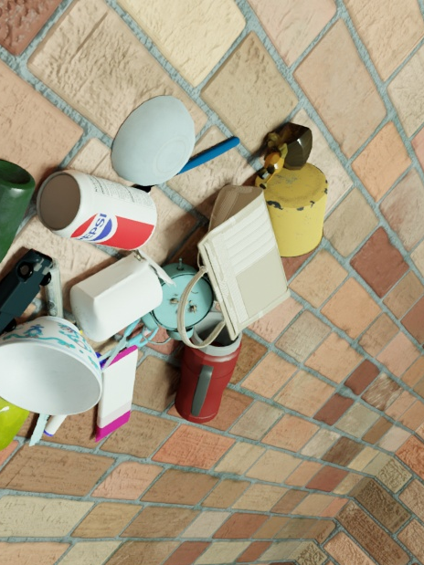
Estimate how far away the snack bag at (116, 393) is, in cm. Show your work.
Edges: (124, 348), (111, 433)
Real size parallel to the image plane ≈ 12.8 cm
Size in the image = √((124 − 111)² + (433 − 348)²) = 86 px
Focal length ≈ 840 px
Depth = focal length × real size / size in the image = 840 × 12.8 / 86 = 125.0 cm
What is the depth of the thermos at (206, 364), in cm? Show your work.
Edges: (218, 312), (183, 418)
Real size parallel to the image plane ≈ 17.6 cm
Size in the image = √((218 − 183)² + (418 − 312)²) = 112 px
Depth = focal length × real size / size in the image = 840 × 17.6 / 112 = 132.0 cm
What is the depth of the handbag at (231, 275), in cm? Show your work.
Edges: (253, 187), (204, 349)
Real size parallel to the image plane ≈ 22.0 cm
Size in the image = √((253 − 204)² + (349 − 187)²) = 169 px
Depth = focal length × real size / size in the image = 840 × 22.0 / 169 = 109.3 cm
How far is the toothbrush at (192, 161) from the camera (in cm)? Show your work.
Edges: (139, 189), (239, 139)
Real size parallel to the image plane ≈ 13.4 cm
Size in the image = √((239 − 139)² + (189 − 139)²) = 112 px
Depth = focal length × real size / size in the image = 840 × 13.4 / 112 = 100.5 cm
